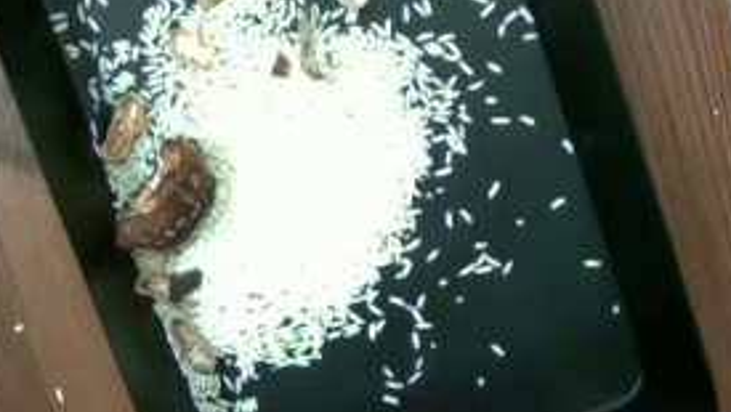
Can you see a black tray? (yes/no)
Yes.

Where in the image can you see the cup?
Cup not visible.

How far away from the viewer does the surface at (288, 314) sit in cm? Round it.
Roughly 32 centimeters.

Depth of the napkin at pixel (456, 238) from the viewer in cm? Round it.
No napkin in this image.

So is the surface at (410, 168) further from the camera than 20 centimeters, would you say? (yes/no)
Yes.

